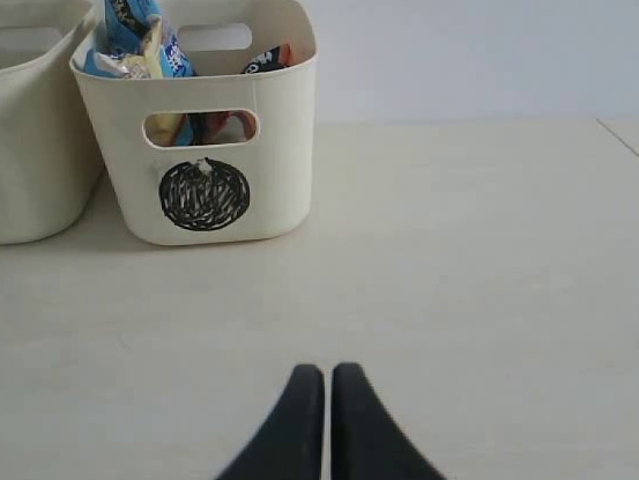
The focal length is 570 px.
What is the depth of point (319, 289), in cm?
42.4
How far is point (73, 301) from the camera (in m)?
0.41
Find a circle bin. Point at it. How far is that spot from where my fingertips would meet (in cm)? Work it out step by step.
Where the fingertips would meet: at (332, 402), depth ≈ 12.0 cm
Circle bin: at (243, 191), depth ≈ 43.6 cm
Forward = object depth - fingertip depth = 43.6 - 12.0 = 31.6 cm
Right of the fingertips ≈ -7.0 cm
Down from the fingertips ≈ -7.7 cm
Distance = sqrt(forward^2 + right^2 + down^2) = sqrt(31.6^2 + (-7.0)^2 + (-7.7)^2) = 33.3 cm
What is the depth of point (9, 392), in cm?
34.4
